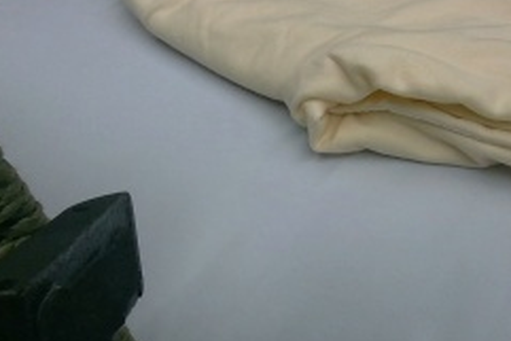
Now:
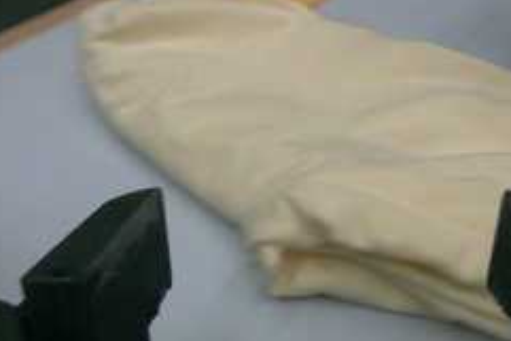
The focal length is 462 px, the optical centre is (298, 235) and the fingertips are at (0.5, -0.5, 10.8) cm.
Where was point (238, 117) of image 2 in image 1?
[274, 9]
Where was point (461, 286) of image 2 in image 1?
[493, 125]
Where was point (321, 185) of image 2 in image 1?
[361, 45]
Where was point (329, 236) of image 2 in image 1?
[372, 84]
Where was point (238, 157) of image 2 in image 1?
[278, 37]
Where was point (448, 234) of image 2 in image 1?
[480, 79]
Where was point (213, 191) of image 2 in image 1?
[254, 70]
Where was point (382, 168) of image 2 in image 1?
[417, 34]
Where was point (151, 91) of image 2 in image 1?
out of view
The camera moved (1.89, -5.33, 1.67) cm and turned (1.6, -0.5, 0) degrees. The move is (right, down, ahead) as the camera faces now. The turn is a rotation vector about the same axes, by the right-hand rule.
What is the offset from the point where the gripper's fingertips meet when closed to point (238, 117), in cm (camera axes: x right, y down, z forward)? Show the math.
Same point in image 1: (274, 9)
Lens distortion: small
With the camera's turn undone = (274, 9) rotated by (-1.6, 0.5, 0) degrees = (278, 25)
Disparity in y = 25 - 117 = -92 px
Pixels from centre = 25 - 235 = -210 px
Depth = (focal length × move down - pixels from centre × move ahead) / disparity = (462 × (-5.33) - (-210) × 1.67) / (-92) = (-2462.46 - (-350.7)) / (-92) = -2111.76 / (-92) = 23.0 cm
Right of the camera = (x - centre x) × depth / focal length = (238 - 298) × 23.0 / 462 = -3.0 cm
Down from the camera = (y - centre y) × depth / focal length = (117 - 235) × 23.0 / 462 = -5.9 cm
Offset = (right, down, depth) - fingertips = (-3.0, -5.9, 23.0) - (0.5, -0.5, 10.8) = (-3.5, -5.4, 12.2) cm
Would the fingertips close on that exact spot? no
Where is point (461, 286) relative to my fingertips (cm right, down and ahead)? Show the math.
Same point in image 1: (493, 125)
Lens distortion: small
With the camera's turn undone = (493, 125) rotated by (-1.6, 0.5, 0) degrees = (497, 138)
Disparity in y = 138 - 286 = -148 px
Pixels from centre = 138 - 235 = -97 px
Depth = (focal length × move down - pixels from centre × move ahead) / disparity = (462 × (-5.33) - (-97) × 1.67) / (-148) = (-2462.46 - (-161.99)) / (-148) = -2300.47 / (-148) = 15.5 cm
Right of the camera = (x - centre x) × depth / focal length = (461 - 298) × 15.5 / 462 = 5.5 cm
Down from the camera = (y - centre y) × depth / focal length = (286 - 235) × 15.5 / 462 = 1.7 cm
Offset = (right, down, depth) - fingertips = (5.5, 1.7, 15.5) - (0.5, -0.5, 10.8) = (5.0, 2.2, 4.7) cm
Would the fingertips close on that exact spot? no
